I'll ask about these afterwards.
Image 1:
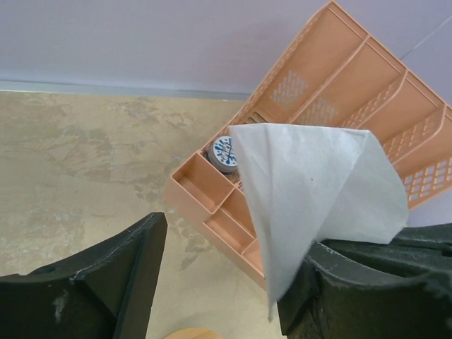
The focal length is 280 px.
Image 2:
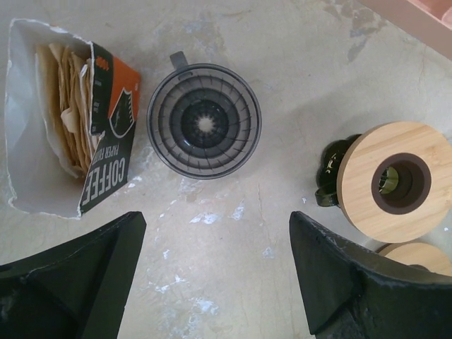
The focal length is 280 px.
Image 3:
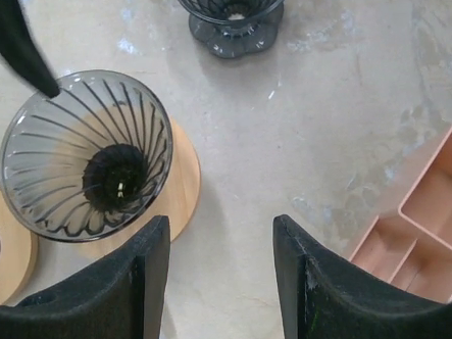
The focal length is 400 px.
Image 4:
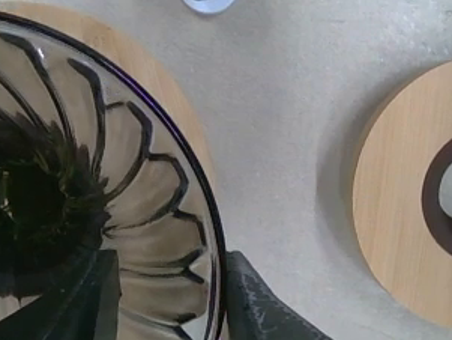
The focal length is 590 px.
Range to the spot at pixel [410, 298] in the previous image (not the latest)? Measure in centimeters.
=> 7.1 cm.
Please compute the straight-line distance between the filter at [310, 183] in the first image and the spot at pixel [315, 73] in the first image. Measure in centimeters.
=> 46.8 cm.
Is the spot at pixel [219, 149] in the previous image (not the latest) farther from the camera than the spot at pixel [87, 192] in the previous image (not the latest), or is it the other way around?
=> The spot at pixel [219, 149] in the previous image (not the latest).
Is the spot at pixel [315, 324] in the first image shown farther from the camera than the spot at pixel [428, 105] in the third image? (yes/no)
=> No.
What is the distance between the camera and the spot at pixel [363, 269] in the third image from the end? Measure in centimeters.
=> 7.3 cm.
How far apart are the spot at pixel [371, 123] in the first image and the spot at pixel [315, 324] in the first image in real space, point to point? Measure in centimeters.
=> 51.6 cm.
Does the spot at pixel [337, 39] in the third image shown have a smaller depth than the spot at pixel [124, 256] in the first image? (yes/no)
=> No.
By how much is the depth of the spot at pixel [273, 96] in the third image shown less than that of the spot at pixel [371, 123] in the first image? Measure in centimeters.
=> 10.5 cm.
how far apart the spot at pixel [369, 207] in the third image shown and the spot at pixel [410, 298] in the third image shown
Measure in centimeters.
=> 32.0 cm.
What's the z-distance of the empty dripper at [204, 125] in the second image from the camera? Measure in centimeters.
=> 33.5 cm.
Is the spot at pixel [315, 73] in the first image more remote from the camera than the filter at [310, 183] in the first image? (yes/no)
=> Yes.
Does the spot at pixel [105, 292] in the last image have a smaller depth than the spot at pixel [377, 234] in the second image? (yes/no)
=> Yes.
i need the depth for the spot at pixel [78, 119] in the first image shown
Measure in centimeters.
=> 47.4 cm.
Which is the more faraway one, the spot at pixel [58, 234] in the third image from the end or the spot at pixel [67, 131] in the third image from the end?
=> The spot at pixel [58, 234] in the third image from the end.
